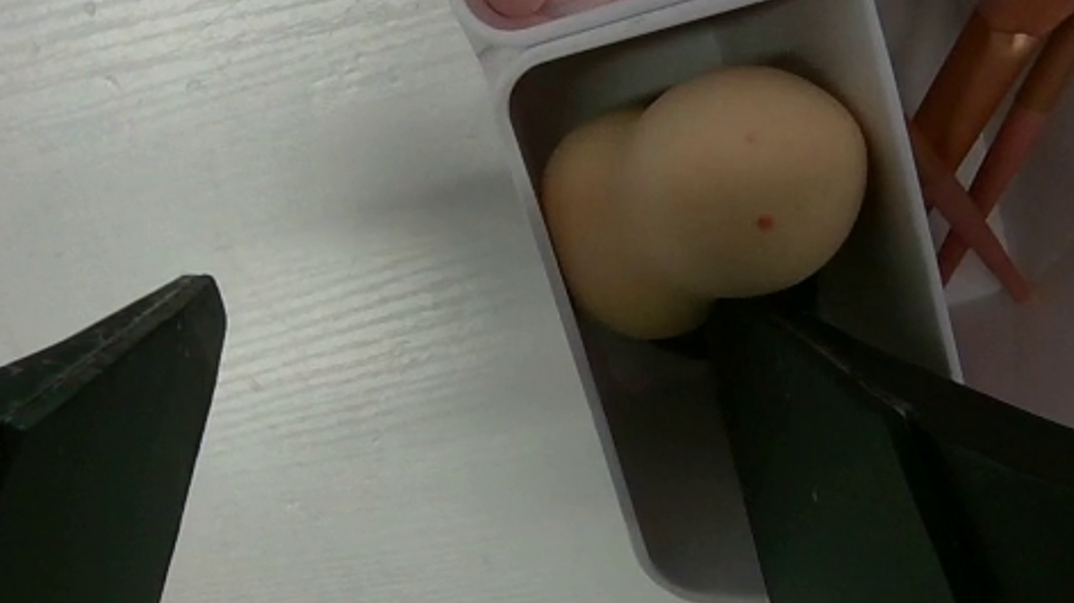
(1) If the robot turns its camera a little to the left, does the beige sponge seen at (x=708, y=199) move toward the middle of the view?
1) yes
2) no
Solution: 2) no
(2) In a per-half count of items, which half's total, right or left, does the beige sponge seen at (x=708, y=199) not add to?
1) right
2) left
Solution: 2) left
